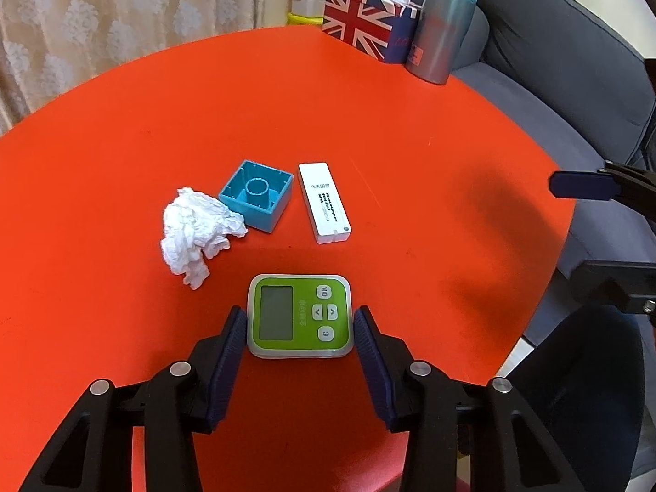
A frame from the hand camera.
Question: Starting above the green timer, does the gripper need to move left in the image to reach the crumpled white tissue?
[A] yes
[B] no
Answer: [A]

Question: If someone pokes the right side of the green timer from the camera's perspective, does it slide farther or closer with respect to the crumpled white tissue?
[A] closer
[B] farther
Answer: [A]

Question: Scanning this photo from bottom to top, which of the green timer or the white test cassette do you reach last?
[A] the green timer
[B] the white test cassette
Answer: [B]

